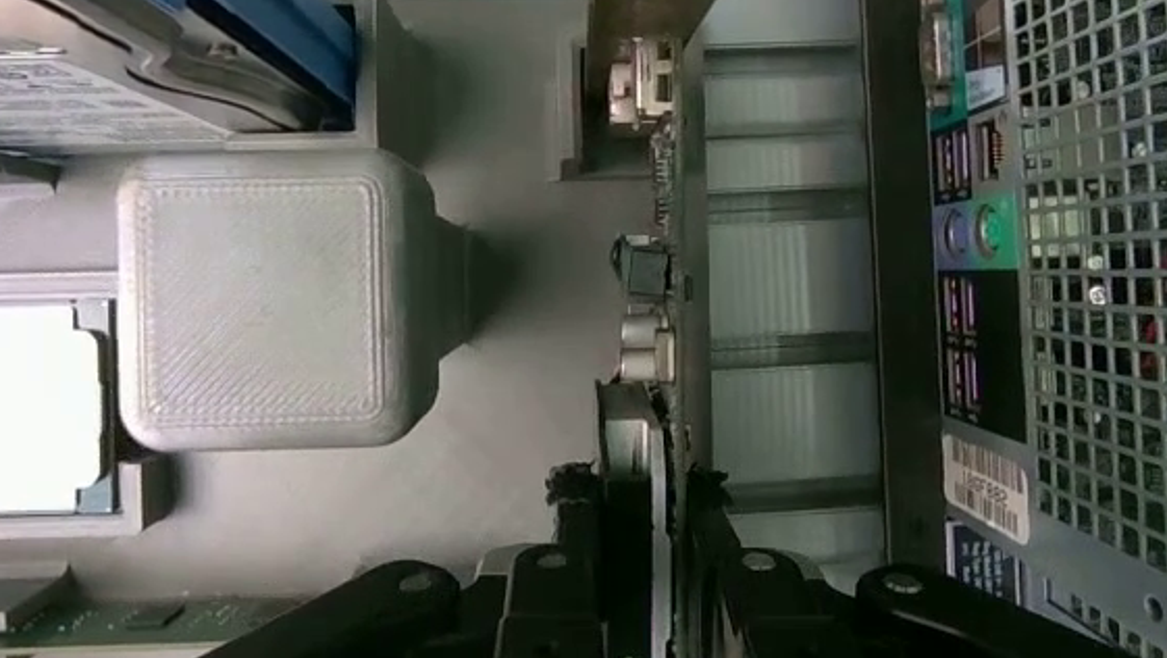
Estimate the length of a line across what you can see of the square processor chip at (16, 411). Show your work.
True span: about 4.9 cm
Endpoints: (16, 307), (16, 511)
Span in pixels = 511 - 307 = 204 px
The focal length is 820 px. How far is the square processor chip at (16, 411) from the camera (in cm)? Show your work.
Depth = focal length * true span / span in pixels = 820 * 4.9 / 204 = 19.7 cm
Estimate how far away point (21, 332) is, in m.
0.196
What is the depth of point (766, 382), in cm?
22.4
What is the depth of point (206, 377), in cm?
7.6
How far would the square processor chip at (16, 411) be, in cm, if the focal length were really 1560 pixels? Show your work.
Depth = focal length * true span / span in pixels = 1560 * 4.9 / 204 = 37.5 cm
